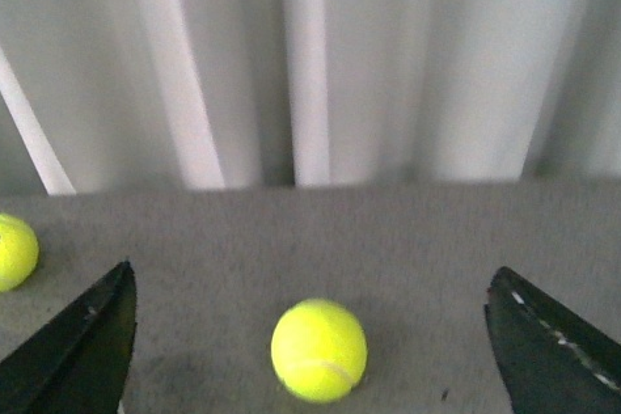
Prompt: Which way to the ball @ (320, 351) from the tool tip, left or right?
Response: right

Prompt: How much farther forward along the tool axis is the ball @ (320, 351) than the fingertips (m)? Number only.
Response: 0.163

